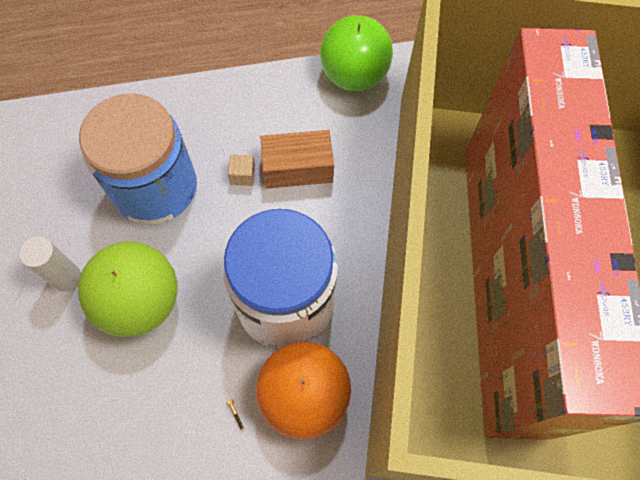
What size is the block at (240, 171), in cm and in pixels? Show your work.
Real span ~ 2.8 cm
Opposite edges: (240, 184), (242, 155)
Span in the image = sqrt((242 - 240)**2 + (184 - 155)**2) = 29 px
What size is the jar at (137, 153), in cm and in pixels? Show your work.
Real span ~ 12.3 cm
Opposite edges: (101, 102), (180, 213)
Span in the image = sqrt((180 - 101)**2 + (213 - 102)**2) = 136 px
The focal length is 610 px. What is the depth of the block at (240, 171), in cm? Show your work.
Depth = focal length * real span / span in the image = 610 * 2.8 / 29 = 58.9 cm
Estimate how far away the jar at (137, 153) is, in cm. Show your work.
Depth = focal length * real span / span in the image = 610 * 12.3 / 136 = 55.2 cm
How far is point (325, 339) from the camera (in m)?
0.557
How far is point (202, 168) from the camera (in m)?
0.621
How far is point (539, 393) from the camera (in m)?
0.397
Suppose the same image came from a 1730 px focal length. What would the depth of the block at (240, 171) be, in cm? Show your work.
Depth = focal length * real span / span in the image = 1730 * 2.8 / 29 = 167.0 cm
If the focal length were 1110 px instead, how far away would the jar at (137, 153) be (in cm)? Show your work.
Depth = focal length * real span / span in the image = 1110 * 12.3 / 136 = 100.4 cm
